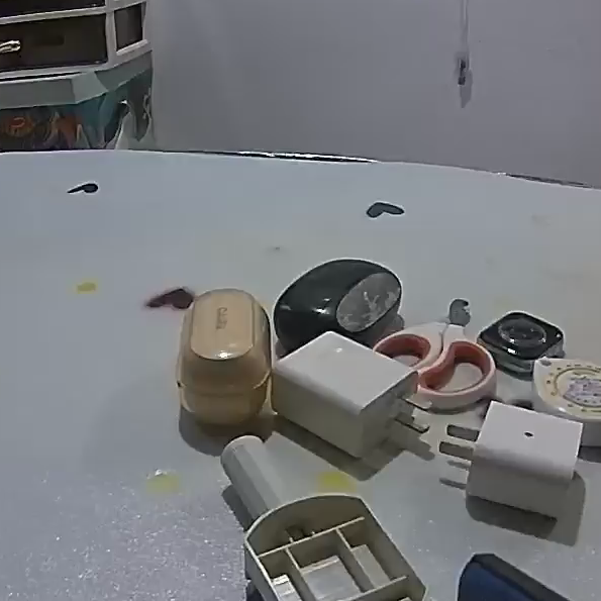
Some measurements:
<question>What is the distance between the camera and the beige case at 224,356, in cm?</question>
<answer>31.9 centimeters.</answer>
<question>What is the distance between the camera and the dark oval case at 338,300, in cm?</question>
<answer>36.6 centimeters.</answer>
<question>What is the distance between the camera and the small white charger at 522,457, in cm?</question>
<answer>26.9 centimeters.</answer>
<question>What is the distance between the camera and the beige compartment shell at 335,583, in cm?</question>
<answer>24.5 centimeters.</answer>
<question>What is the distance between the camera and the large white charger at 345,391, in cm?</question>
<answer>30.7 centimeters.</answer>
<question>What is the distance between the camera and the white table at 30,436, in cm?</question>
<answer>34.1 centimeters.</answer>
